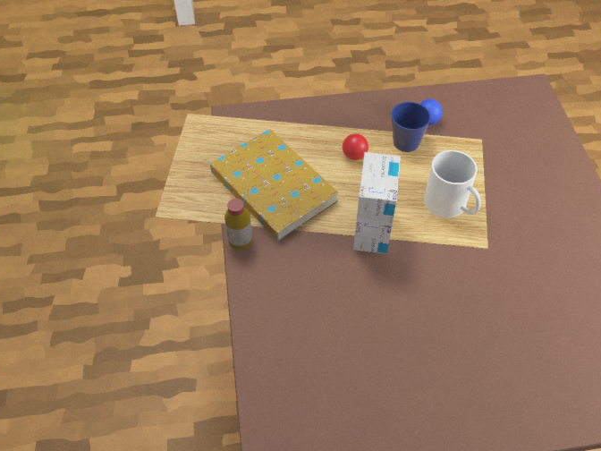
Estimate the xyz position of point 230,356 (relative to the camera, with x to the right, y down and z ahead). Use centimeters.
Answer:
(-21.6, 40.4, 201.8)

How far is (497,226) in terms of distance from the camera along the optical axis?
1306 millimetres

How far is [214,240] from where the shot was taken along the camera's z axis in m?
2.272

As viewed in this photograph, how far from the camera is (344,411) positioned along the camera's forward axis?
1088 mm

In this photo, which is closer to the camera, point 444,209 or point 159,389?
point 444,209

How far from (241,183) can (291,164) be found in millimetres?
113

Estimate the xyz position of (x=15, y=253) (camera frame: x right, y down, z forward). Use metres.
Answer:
(-0.966, 0.096, 2.246)

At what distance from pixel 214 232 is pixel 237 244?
1.045m

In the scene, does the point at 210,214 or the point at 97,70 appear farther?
the point at 97,70

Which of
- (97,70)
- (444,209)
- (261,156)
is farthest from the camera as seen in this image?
(97,70)

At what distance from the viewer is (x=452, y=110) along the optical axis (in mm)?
1499

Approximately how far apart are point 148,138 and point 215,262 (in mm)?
650

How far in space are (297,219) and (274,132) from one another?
0.239 m

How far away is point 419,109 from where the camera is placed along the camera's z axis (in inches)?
55.11

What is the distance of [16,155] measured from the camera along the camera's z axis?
8.225 feet

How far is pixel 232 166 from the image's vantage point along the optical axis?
1363 millimetres

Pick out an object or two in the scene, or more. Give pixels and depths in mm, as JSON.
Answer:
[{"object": "book", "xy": [274, 183], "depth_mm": 1335}, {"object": "ball", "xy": [355, 147], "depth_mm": 1366}, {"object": "box", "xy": [376, 202], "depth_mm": 1143}, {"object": "mug", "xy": [447, 193], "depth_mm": 1256}]

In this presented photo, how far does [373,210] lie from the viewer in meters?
1.163
